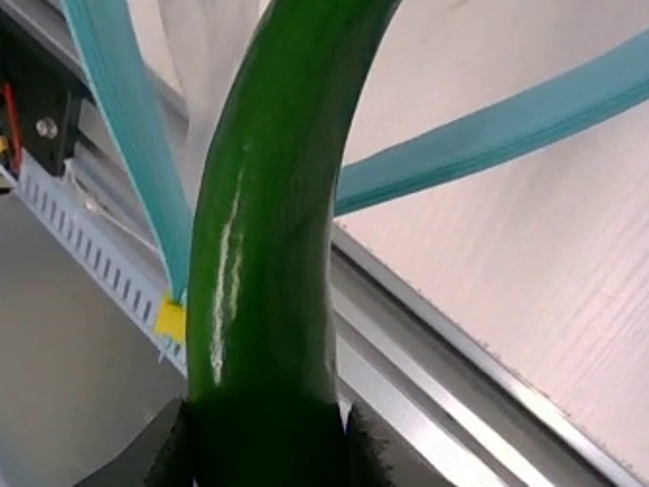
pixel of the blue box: Can't see any blue box.
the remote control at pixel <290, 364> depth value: Remote control not found.
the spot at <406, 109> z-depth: 319 millimeters.
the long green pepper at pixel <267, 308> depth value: 123 millimeters.
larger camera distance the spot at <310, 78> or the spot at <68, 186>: The spot at <68, 186>.
